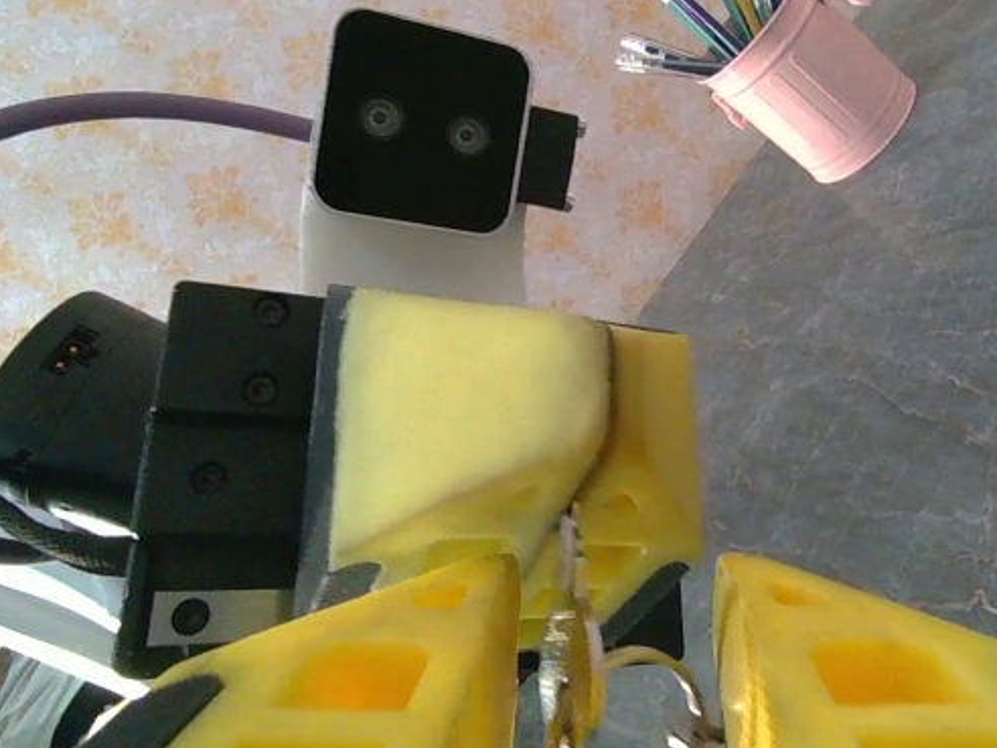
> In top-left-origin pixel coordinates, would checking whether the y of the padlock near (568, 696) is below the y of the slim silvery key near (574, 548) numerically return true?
No.
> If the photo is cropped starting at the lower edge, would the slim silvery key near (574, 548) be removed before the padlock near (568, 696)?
No.
